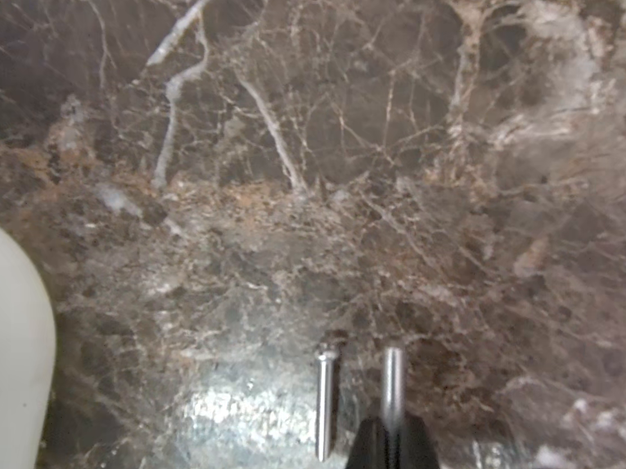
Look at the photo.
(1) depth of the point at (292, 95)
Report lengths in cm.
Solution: 12 cm.
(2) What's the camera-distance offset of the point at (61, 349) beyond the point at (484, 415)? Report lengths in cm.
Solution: 3 cm.
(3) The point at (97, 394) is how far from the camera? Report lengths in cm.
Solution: 14 cm.
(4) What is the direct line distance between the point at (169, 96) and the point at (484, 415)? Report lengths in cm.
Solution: 13 cm.
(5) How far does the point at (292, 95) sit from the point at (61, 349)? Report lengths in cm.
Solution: 11 cm.
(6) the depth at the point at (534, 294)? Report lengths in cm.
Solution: 10 cm.
